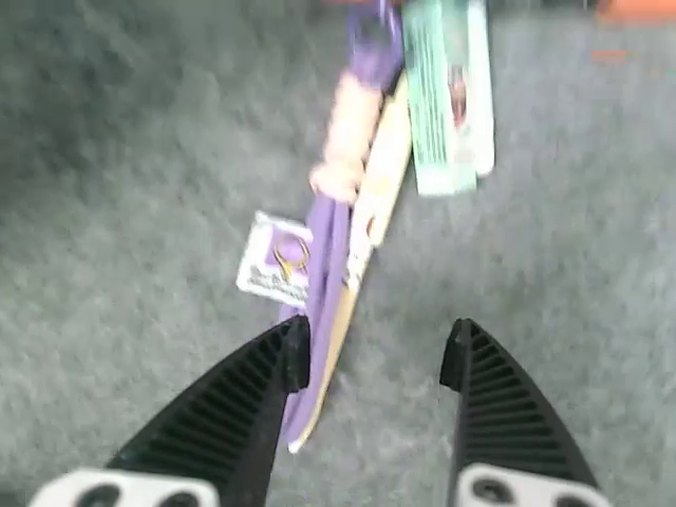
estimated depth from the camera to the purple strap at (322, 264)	17.4 centimeters
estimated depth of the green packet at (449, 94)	15.3 centimeters
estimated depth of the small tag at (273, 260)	17.8 centimeters
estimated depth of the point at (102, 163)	16.7 centimeters
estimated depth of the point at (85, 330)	17.7 centimeters
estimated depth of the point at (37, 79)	16.0 centimeters
